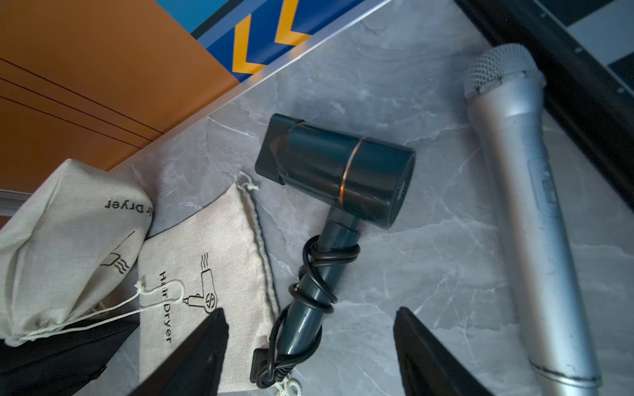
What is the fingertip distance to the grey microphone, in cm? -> 19.5 centimetres.
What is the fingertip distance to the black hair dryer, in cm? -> 10.8 centimetres.
